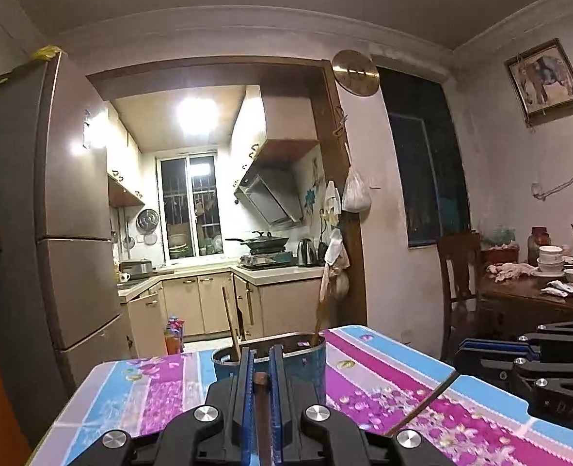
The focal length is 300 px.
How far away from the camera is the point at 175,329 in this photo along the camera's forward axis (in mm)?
2640

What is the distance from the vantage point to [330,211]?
179.3 cm

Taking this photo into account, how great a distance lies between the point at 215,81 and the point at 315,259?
4.712ft

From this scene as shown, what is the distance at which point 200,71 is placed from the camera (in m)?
1.565

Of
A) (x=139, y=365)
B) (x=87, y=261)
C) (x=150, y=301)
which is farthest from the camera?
(x=150, y=301)

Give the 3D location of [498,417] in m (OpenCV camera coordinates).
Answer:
(0.329, 0.253, 0.297)

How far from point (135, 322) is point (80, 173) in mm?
1065

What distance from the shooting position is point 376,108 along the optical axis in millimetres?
1809

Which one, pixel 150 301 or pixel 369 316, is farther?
pixel 150 301

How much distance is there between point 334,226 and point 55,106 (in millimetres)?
1540

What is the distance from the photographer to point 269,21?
160.9 centimetres

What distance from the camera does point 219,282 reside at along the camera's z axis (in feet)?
10.325

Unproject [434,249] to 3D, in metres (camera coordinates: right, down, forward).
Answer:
(1.023, 0.083, 1.884)

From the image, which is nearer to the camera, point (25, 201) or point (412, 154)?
point (25, 201)

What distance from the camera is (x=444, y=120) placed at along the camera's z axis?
7.058 ft

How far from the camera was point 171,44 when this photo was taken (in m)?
1.472

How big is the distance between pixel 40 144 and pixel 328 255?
5.111ft

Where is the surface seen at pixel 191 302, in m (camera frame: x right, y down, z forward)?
(-1.029, 0.738, 3.056)

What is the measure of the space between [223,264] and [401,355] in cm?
290.1

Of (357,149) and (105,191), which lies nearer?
(105,191)

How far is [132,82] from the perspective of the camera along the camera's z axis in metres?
1.485

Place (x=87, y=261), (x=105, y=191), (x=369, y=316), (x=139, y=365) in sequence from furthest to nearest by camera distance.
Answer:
(x=369, y=316), (x=105, y=191), (x=87, y=261), (x=139, y=365)

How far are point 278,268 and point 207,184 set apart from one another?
6.727 feet
